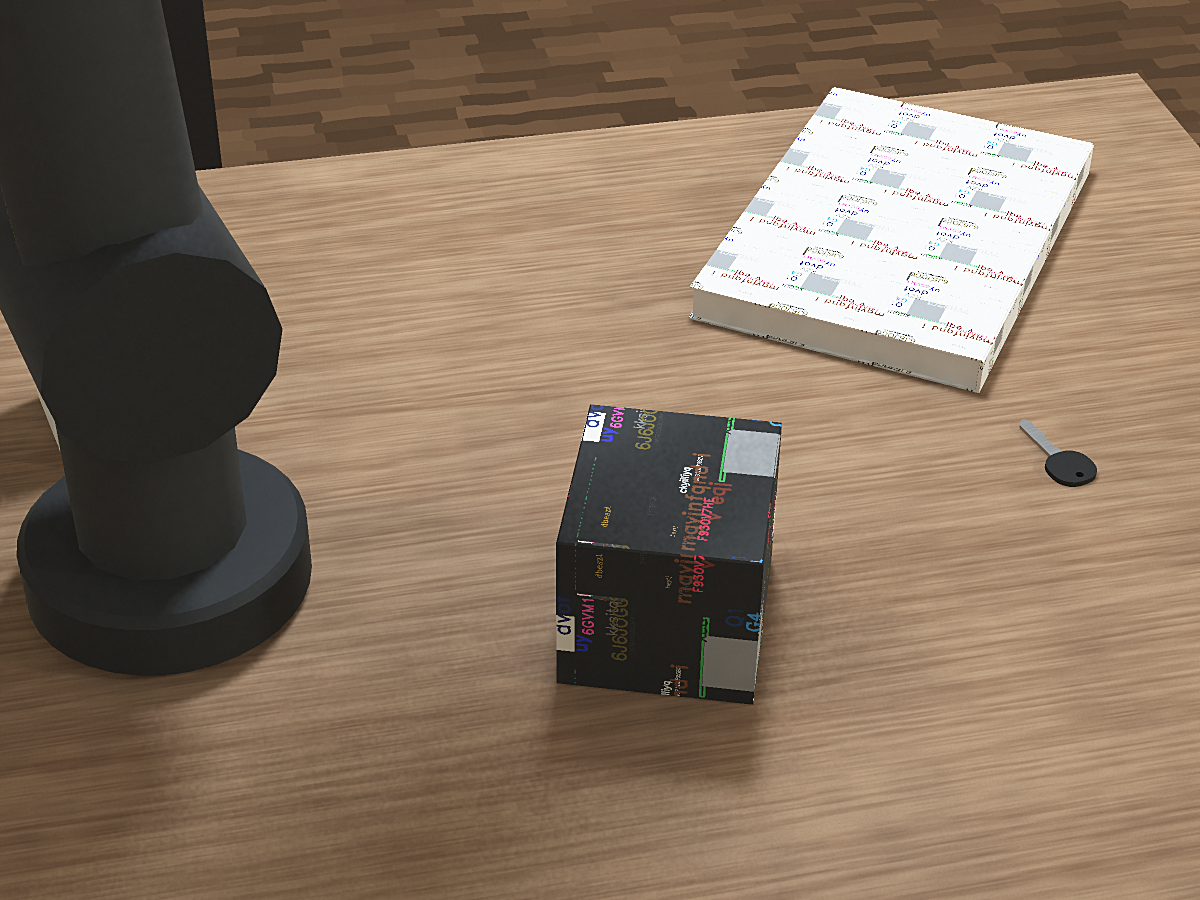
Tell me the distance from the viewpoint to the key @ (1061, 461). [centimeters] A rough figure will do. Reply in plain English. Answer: 105 centimeters, roughly.
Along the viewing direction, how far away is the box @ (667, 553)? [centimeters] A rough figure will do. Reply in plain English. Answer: The camera is 88 centimeters from the box @ (667, 553).
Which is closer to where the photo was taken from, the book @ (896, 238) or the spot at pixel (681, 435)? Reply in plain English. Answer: The spot at pixel (681, 435).
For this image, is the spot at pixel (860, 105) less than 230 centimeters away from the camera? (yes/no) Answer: yes
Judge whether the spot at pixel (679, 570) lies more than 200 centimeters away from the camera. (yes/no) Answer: no
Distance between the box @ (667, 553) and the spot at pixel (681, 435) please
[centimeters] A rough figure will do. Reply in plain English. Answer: Just about 8 centimeters.
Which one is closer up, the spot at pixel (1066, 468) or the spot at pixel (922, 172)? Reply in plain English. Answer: the spot at pixel (1066, 468)
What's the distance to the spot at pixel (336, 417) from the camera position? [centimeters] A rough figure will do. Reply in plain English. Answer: I'd estimate 108 centimeters.
